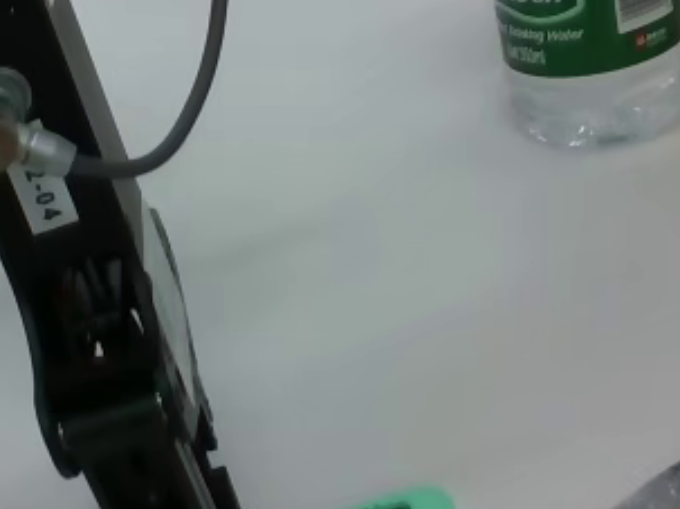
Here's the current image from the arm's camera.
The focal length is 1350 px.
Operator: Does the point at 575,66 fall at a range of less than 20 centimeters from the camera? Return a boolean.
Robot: False
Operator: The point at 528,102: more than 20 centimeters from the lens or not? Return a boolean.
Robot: True
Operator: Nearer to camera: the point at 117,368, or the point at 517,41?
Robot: The point at 117,368
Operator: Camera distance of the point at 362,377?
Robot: 37.9 centimeters
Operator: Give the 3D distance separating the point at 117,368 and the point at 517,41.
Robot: 24.6 centimeters
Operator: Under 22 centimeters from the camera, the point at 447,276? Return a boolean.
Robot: False
